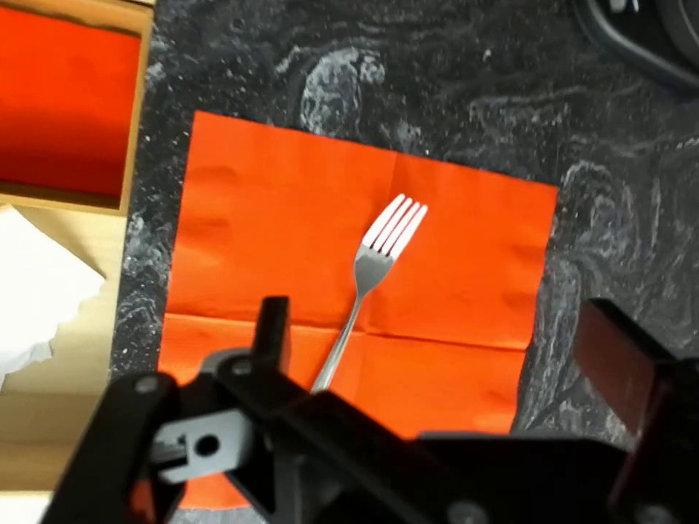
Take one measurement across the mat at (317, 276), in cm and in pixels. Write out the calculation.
True size ≈ 25.3 cm
Opposite edges: (174, 247), (533, 322)
Size in the image = √((533 − 174)² + (322 − 247)²) = 367 px
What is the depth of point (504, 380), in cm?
38.4
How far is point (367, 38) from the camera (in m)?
0.33
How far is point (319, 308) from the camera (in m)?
0.34
